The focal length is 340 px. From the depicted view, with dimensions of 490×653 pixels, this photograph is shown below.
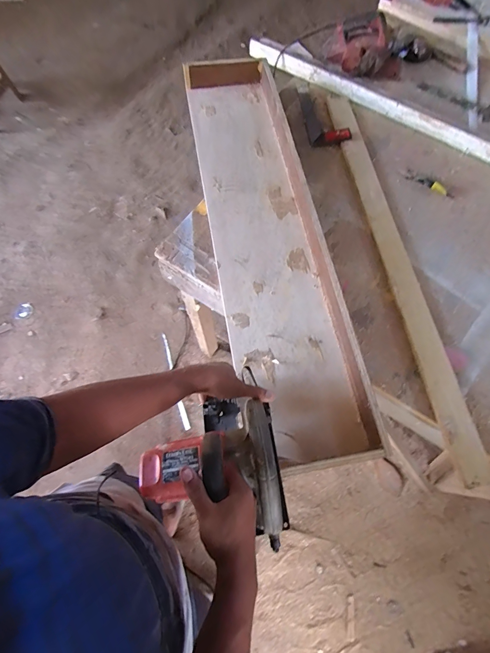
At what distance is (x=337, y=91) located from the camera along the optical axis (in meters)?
1.113

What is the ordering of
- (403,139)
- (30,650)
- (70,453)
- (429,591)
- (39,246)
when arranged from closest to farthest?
(30,650)
(70,453)
(403,139)
(429,591)
(39,246)

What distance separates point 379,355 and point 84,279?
1442 millimetres

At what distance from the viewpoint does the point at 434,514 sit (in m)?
1.263

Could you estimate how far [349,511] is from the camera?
1295mm

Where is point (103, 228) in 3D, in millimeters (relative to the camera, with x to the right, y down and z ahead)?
(-735, -508, 1773)

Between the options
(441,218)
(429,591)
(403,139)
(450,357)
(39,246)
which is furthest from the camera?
(39,246)

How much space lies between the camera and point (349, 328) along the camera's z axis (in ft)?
2.412

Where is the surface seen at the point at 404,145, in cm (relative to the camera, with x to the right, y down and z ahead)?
(49.4, -56.1, 105.6)

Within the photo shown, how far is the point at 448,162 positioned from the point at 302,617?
155.9cm

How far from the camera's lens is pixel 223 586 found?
1.336 ft

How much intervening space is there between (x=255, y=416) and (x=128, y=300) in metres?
1.283

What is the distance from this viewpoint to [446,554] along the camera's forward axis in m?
1.230

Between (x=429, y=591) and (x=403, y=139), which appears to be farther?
(x=429, y=591)

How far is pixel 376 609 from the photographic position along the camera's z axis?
1173 mm

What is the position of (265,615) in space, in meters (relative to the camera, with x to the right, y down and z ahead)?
(0.072, 0.994, 1.173)

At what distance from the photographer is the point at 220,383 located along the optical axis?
1.913 ft

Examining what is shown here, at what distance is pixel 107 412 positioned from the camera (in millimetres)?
461

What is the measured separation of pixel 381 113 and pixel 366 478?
1.295m

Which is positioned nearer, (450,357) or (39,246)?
(450,357)

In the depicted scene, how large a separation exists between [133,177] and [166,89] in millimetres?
681

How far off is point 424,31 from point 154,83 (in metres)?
1.557

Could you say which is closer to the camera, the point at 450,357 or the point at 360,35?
the point at 450,357
